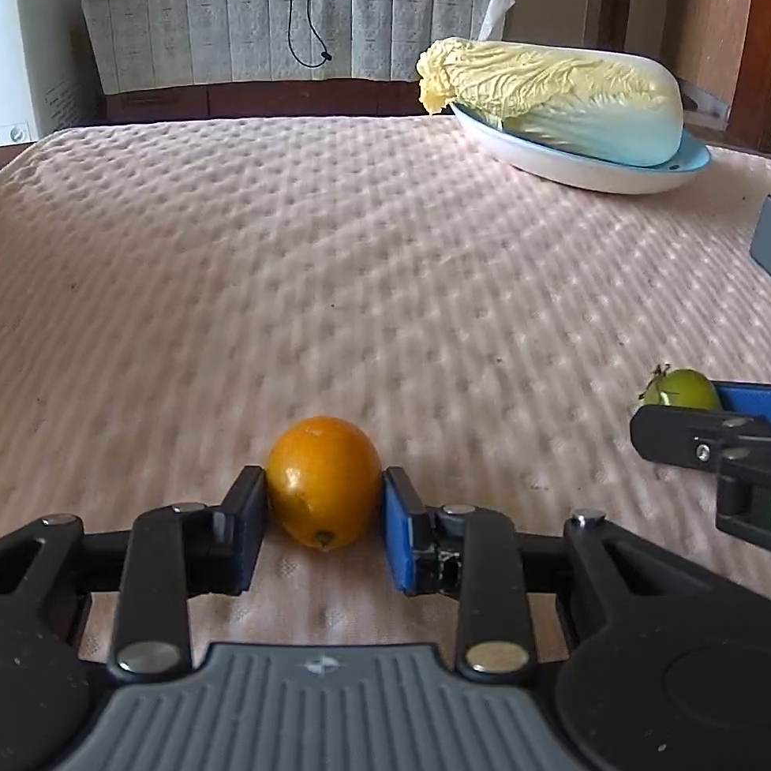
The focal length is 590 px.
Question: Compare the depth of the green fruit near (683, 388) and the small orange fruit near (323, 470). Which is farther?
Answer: The green fruit.

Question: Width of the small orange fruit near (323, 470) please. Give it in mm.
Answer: 28 mm.

